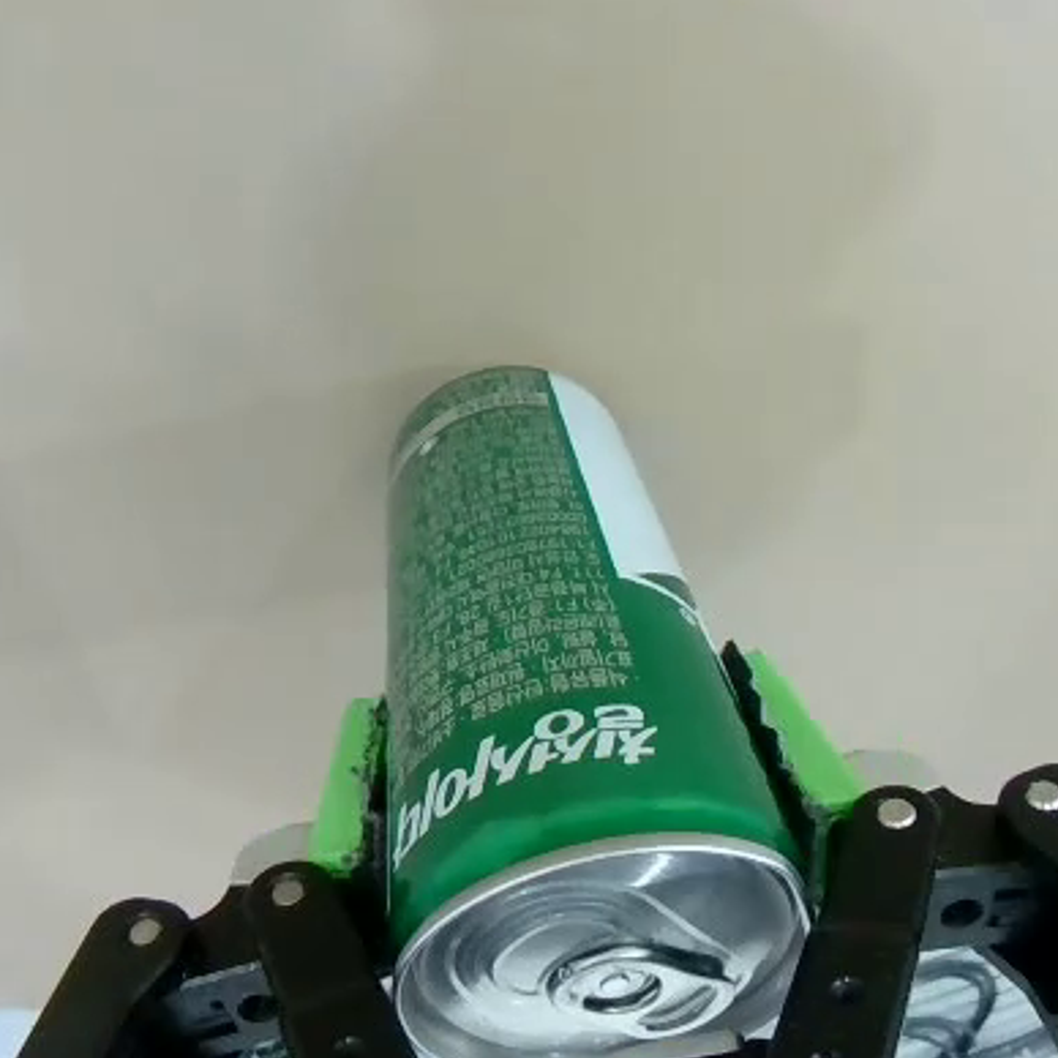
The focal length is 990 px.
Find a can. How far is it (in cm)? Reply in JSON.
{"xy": [593, 873], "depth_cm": 9.4}
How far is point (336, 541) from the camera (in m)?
0.229
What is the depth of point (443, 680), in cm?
12.3
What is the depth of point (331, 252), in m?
0.196
